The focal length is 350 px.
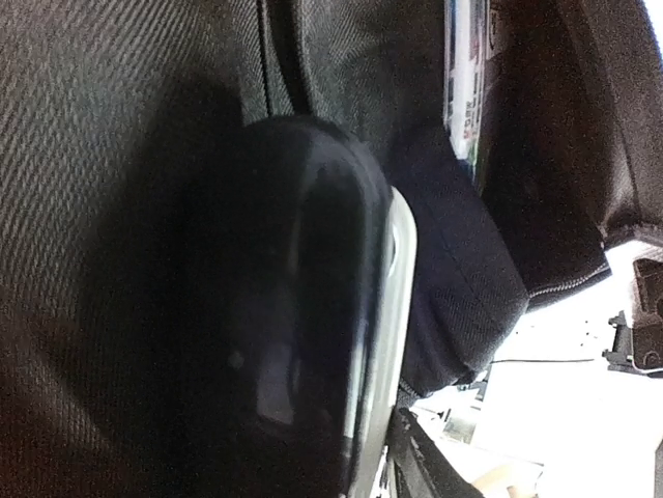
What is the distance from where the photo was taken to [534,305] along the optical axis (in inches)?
5.13

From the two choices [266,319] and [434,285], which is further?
[434,285]

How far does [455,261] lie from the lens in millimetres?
117

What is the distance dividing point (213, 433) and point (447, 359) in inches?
3.52

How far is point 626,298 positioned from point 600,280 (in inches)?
0.60

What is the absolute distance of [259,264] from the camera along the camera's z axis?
5.8 centimetres

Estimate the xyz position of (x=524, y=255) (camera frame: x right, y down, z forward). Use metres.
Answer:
(0.088, 0.006, 0.136)

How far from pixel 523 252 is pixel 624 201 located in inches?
2.10

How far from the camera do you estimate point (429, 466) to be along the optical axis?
6.2 cm

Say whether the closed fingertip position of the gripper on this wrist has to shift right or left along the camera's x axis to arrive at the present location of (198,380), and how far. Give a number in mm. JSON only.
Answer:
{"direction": "left", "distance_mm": 24}

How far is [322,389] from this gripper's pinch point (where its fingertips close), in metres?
0.04

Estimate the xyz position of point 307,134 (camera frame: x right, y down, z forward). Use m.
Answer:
(-0.003, -0.019, 0.059)

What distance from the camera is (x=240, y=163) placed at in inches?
2.40

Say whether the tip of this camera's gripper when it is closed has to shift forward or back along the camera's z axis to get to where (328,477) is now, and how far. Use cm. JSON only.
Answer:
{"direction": "back", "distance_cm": 3.7}

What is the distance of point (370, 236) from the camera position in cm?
5.9

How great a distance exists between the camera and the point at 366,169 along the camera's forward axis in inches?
2.36

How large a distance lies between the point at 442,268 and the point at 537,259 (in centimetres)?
5.2

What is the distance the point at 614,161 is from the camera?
8.6 cm

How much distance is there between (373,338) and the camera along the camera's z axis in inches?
2.34

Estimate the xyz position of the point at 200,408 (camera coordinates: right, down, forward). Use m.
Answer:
(-0.024, 0.032, 0.061)

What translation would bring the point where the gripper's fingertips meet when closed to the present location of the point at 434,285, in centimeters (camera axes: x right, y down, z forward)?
(3.8, -3.7, 2.4)

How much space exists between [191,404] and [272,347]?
24 millimetres
